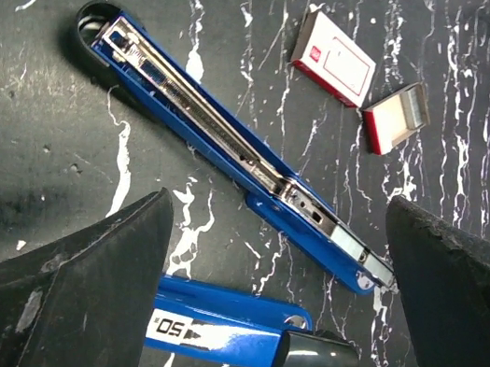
Robot, how far are your fingertips from the red-and-white box near (329, 56)?
A) 16.1 cm
B) 30.6 cm
Answer: A
